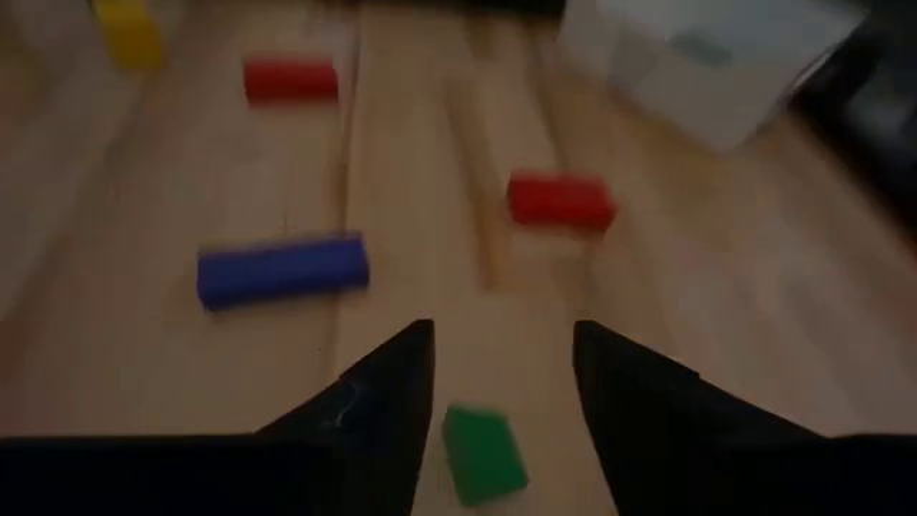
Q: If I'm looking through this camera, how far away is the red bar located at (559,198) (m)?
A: Estimated at 0.273 m.
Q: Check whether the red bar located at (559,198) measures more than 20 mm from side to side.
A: Yes
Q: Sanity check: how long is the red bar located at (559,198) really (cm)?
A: Probably 6.6 cm.
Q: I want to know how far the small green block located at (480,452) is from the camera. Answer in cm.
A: 17.6 cm from the camera.
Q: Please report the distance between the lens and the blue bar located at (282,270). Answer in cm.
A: Looks like 21.6 cm.
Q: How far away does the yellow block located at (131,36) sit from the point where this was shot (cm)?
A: That's 30.9 cm.
